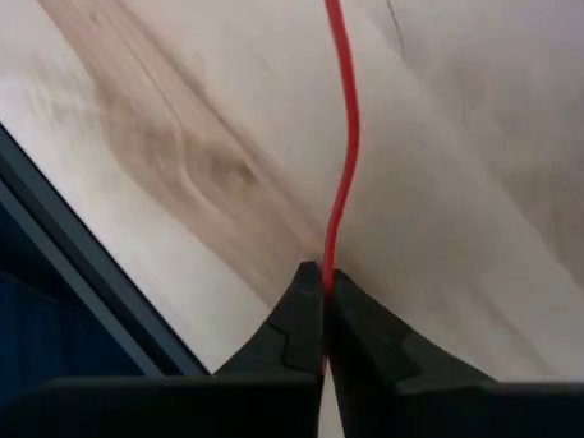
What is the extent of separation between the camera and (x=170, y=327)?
124 mm

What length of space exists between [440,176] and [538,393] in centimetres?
6.4

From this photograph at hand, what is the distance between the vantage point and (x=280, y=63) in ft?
0.306

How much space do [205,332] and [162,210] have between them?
0.038 meters

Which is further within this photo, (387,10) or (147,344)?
(147,344)

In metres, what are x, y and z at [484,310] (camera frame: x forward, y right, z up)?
(0.101, 0.047, -0.022)

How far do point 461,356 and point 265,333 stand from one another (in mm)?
62

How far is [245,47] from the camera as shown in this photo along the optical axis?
0.094 meters

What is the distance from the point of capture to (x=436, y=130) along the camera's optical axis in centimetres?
9.1

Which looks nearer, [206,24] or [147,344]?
[206,24]

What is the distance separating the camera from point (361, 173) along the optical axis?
0.320ft

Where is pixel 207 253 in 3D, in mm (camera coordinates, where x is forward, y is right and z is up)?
(113, -23, -9)

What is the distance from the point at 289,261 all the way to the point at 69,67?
7.6cm

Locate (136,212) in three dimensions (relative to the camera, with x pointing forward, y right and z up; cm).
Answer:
(11.4, -4.3, 0.2)

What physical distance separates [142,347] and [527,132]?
0.118 metres

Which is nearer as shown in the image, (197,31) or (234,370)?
(234,370)

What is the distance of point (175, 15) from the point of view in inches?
3.74

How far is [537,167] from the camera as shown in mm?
89

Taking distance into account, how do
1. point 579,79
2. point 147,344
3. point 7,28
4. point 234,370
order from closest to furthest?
point 234,370
point 579,79
point 7,28
point 147,344

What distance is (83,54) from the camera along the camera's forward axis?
0.338 feet

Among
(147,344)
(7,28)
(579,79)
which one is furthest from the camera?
(147,344)

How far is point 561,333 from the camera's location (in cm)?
9.8

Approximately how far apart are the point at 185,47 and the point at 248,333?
0.077 metres
